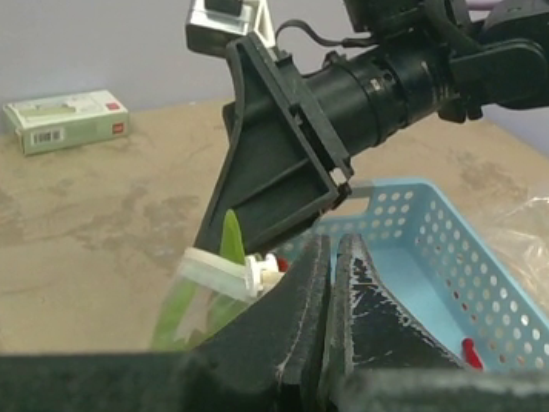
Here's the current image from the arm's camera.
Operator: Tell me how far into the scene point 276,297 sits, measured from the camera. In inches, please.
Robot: 4.1 inches
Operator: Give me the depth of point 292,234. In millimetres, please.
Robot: 323 millimetres
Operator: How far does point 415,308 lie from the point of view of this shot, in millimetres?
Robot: 549 millimetres
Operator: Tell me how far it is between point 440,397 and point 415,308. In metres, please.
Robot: 0.538 metres
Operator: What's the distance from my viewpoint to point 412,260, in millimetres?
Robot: 594 millimetres
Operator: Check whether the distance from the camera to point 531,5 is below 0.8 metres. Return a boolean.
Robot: True
